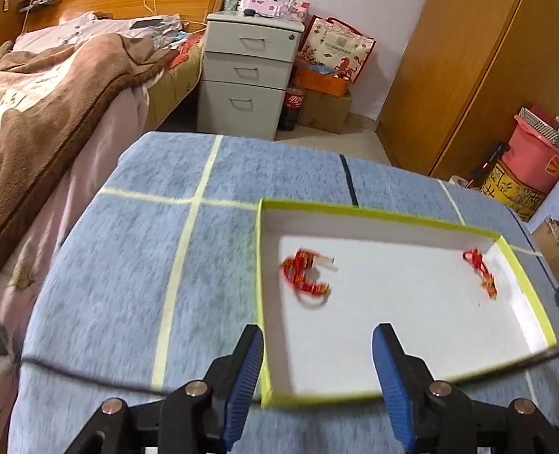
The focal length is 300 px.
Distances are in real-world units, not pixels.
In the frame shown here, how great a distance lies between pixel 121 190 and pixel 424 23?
5.427 feet

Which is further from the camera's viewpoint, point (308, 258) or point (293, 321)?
point (308, 258)

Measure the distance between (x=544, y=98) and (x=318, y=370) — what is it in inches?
50.59

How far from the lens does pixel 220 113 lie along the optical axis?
50.39 inches

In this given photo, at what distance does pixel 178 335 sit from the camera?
17.1cm

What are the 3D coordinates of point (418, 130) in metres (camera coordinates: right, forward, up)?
(0.612, 1.180, 0.453)

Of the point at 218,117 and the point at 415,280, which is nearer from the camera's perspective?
the point at 415,280

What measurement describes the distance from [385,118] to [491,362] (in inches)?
65.99

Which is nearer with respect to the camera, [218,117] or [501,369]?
[501,369]

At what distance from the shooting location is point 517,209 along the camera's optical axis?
877 mm

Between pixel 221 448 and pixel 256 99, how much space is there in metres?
1.340

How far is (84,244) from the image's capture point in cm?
20.3

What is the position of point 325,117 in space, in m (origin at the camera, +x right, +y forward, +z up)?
(0.239, 1.536, 0.605)

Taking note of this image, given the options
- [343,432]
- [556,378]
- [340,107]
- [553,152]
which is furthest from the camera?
[340,107]

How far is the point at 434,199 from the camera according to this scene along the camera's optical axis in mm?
346

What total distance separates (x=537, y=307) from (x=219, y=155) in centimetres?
38.2

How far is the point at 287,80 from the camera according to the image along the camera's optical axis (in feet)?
3.868

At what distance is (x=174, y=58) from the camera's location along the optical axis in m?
0.973

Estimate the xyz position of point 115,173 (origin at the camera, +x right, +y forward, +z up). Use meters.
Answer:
(-0.170, 0.268, 0.058)

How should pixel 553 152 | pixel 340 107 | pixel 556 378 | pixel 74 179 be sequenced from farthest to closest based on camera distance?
pixel 340 107 > pixel 553 152 > pixel 74 179 > pixel 556 378

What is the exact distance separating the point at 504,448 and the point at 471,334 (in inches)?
7.97

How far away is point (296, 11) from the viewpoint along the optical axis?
118.2 cm

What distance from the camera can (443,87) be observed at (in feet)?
3.229
